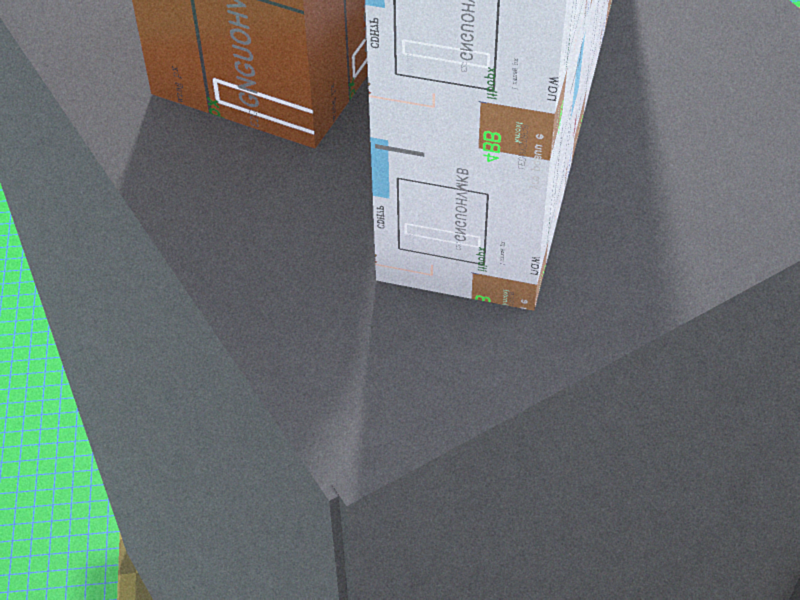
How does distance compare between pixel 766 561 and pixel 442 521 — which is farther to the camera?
pixel 766 561

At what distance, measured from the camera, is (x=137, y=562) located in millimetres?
1125

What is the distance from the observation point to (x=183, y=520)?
2.467 ft

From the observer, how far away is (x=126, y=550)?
1169 mm

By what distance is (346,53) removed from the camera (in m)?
0.516

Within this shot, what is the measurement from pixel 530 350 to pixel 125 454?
462mm

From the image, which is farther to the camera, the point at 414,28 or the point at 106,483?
the point at 106,483

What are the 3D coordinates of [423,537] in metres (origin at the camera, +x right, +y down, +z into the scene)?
(0.008, 0.080, 0.468)

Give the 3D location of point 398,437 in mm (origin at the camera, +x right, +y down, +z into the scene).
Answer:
(0, 44, 439)

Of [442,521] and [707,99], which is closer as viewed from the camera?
[442,521]

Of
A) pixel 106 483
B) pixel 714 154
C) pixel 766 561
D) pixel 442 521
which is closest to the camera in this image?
pixel 442 521

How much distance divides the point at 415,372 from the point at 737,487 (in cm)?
22.0

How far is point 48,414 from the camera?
2076 mm

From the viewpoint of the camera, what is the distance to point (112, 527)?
6.410 ft

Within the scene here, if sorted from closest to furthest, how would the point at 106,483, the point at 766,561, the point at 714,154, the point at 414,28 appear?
the point at 414,28
the point at 714,154
the point at 766,561
the point at 106,483

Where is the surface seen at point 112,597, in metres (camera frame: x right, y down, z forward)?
(-0.393, 0.406, 1.886)

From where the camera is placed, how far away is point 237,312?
47.1 cm

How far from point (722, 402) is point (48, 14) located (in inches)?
12.39

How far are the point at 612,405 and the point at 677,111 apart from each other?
12.5cm

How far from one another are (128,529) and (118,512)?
20 mm

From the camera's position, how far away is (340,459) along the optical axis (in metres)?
0.434

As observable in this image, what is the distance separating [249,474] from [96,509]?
59.70 inches

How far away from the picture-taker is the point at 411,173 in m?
0.432
